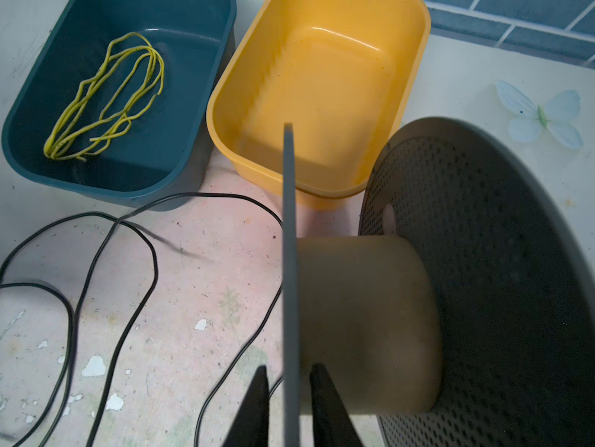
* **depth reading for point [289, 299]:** 6.5 centimeters
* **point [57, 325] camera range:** 22.5 centimeters
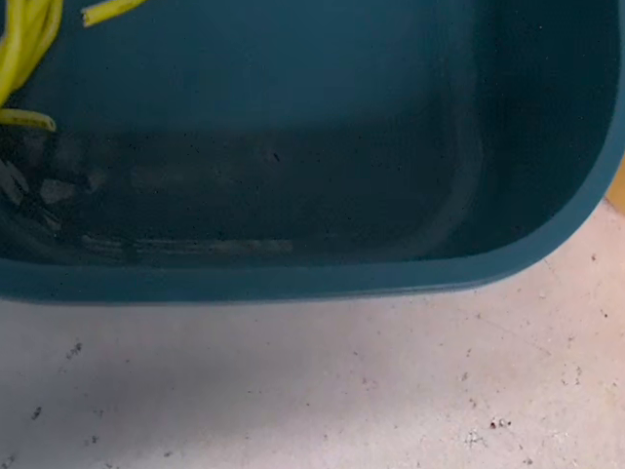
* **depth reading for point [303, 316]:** 19.4 centimeters
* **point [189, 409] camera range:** 18.4 centimeters
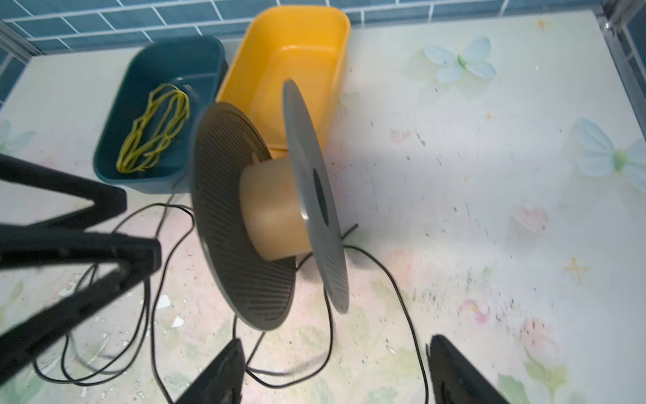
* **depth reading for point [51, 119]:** 51.6 centimeters
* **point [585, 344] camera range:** 25.1 centimeters
